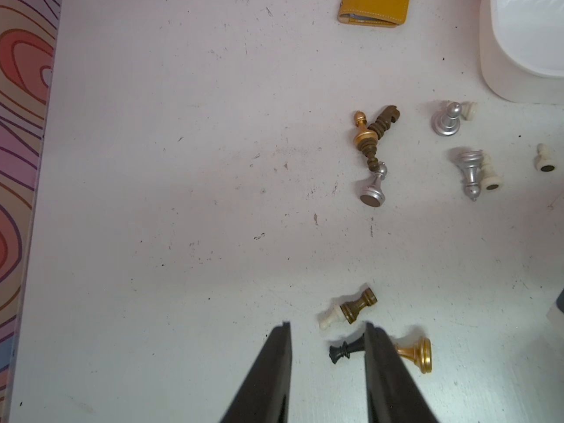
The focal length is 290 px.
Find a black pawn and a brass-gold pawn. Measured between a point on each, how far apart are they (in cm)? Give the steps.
Black pawn: pixel (342, 350), depth ~ 24.9 cm
Brass-gold pawn: pixel (350, 307), depth ~ 25.5 cm
Offset in the image plane ~ 3.3 cm
Depth offset = 25.5 - 24.9 = 0.6 cm
Total distance = sqrt(offset in the image plane**2 + depth offset**2) = sqrt(3.3**2 + 0.6**2) = 3.4 cm
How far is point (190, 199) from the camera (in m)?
0.32
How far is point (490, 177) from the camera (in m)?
0.27
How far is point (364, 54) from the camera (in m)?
0.34
